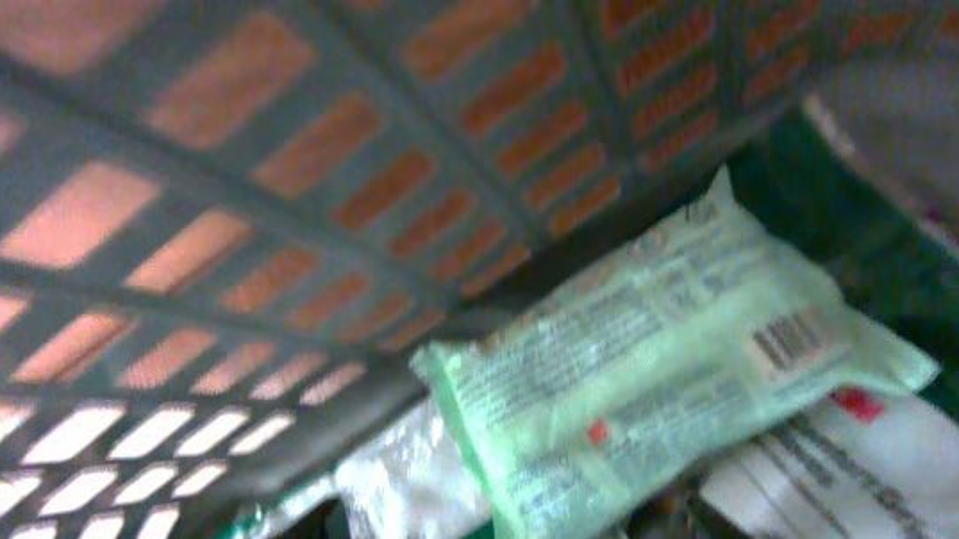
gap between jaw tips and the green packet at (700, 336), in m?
About 0.091 meters straight-line.

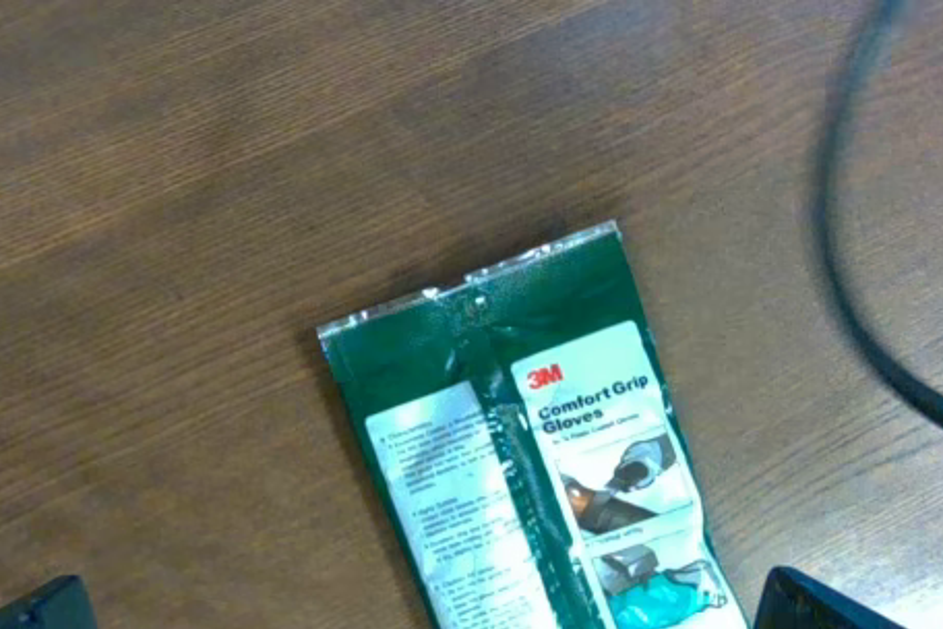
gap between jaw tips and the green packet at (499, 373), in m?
About 0.214 meters straight-line.

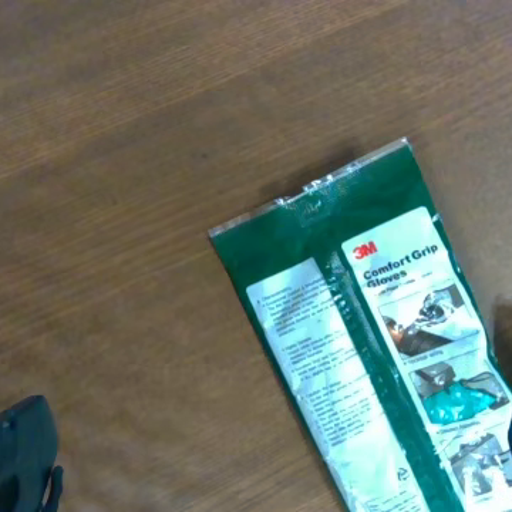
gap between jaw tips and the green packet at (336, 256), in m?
About 0.213 meters straight-line.

